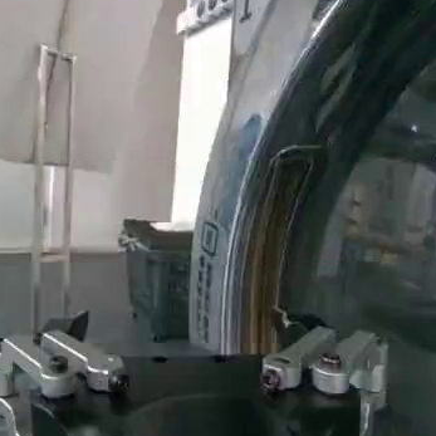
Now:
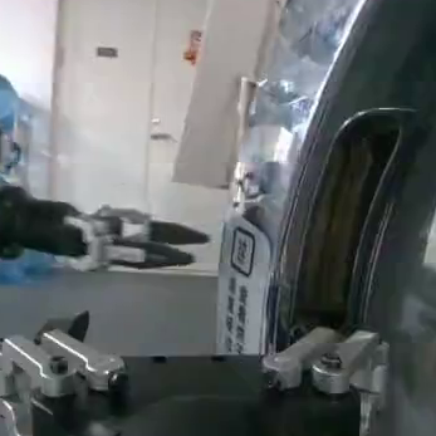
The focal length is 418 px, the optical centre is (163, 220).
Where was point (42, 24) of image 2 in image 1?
out of view
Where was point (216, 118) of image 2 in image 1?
[14, 87]
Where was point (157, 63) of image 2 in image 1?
out of view
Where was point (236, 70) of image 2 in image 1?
[36, 38]
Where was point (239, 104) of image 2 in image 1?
[39, 74]
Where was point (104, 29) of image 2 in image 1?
out of view
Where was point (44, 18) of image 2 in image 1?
out of view
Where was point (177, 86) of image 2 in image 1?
out of view
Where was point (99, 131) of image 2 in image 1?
out of view
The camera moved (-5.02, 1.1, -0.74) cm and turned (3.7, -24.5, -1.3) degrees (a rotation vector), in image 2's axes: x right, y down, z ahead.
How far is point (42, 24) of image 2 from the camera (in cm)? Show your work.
In image 1: out of view, so can't triangulate
Estimated depth: about 303.1 cm
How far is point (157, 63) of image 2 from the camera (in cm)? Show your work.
In image 1: out of view, so can't triangulate
Estimated depth: about 321.9 cm
